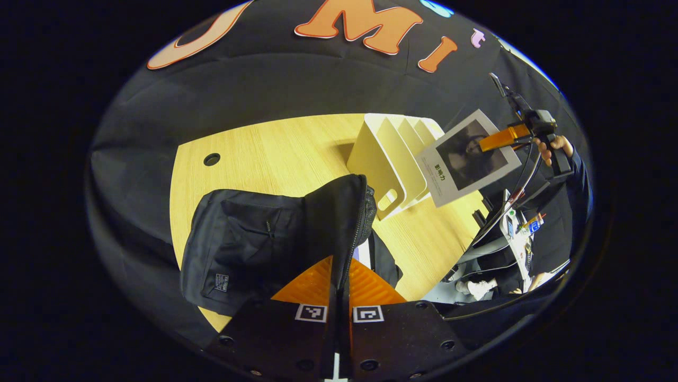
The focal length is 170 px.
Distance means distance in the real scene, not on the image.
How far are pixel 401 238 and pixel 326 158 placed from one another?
34.1 centimetres

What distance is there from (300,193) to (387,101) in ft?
2.032

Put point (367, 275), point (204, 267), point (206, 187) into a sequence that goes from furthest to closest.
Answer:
point (206, 187), point (204, 267), point (367, 275)

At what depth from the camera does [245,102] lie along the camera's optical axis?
38.4 cm

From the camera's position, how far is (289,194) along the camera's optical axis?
1.341 feet

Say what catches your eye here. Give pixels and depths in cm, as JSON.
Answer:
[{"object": "black schoolbag", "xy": [265, 239], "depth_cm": 28.6}]

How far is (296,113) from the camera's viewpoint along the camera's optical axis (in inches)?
21.07

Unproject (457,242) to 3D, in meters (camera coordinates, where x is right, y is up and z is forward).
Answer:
(0.425, -0.192, 0.466)

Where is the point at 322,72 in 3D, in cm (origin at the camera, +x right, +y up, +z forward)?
(-4.6, 42.3, 39.1)

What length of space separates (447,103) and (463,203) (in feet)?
1.794

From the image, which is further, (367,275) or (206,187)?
(206,187)

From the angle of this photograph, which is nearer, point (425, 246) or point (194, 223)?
point (194, 223)

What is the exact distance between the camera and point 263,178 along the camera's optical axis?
0.412 m

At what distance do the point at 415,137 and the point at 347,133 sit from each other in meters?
0.264

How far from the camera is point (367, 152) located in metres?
0.404

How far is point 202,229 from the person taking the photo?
23.5 centimetres

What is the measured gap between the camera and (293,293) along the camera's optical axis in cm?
8.0

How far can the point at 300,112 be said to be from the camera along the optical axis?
53.9cm
